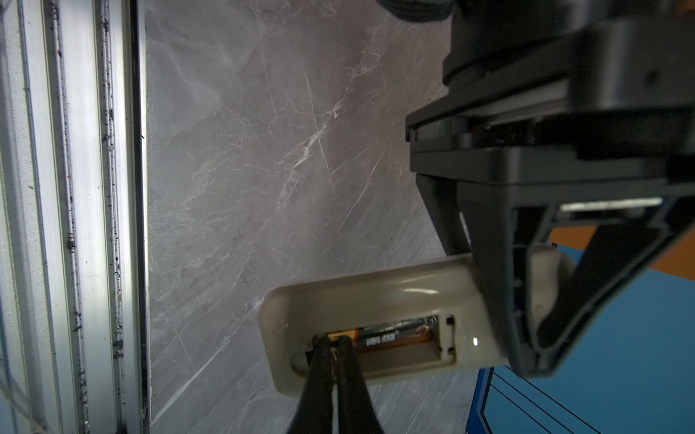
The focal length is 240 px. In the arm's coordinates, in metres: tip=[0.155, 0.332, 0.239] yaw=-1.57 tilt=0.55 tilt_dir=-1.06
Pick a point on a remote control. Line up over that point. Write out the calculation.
Remote control: pixel (375, 297)
Where the gripper would land: (245, 217)
Offset right in the image ≈ 0.017 m
Offset up in the image ≈ 0.017 m (measured in the arm's xy plane; from this camera angle, the point appears below the landing spot)
Image right, in the arm's axes = (cos(yaw), sin(yaw)) = (cos(-1.57), sin(-1.57)) = (0.001, -1.000)
Image up, in the arm's axes = (-sin(yaw), cos(yaw)) = (1.000, 0.001)
Move = offset right × image right + offset up × image up = 0.017 × (0.001, -1.000) + 0.017 × (1.000, 0.001) = (0.017, -0.017) m
Goal = tip + move = (0.155, 0.332) + (0.017, -0.017) = (0.172, 0.315) m
Distance to move = √(0.017² + (-0.017)²) = 0.024 m
Lined up already (within 0.02 m)? 0.024 ≥ 0.02, so no
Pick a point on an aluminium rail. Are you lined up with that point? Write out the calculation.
Aluminium rail: pixel (75, 225)
Where the gripper would land: (245, 217)
Offset right in the image ≈ -0.146 m
Offset up in the image ≈ 0.009 m (measured in the arm's xy plane; from this camera angle, the point appears below the landing spot)
Image right, in the arm's axes = (cos(yaw), sin(yaw)) = (cos(-1.57), sin(-1.57)) = (0.001, -1.000)
Image up, in the arm's axes = (-sin(yaw), cos(yaw)) = (1.000, 0.001)
Move = offset right × image right + offset up × image up = -0.146 × (0.001, -1.000) + 0.009 × (1.000, 0.001) = (0.009, 0.146) m
Goal = tip + move = (0.155, 0.332) + (0.009, 0.146) = (0.164, 0.478) m
Distance to move = √(0.009² + 0.146²) = 0.146 m
Lined up (within 0.02 m)? 0.146 ≥ 0.02, so no
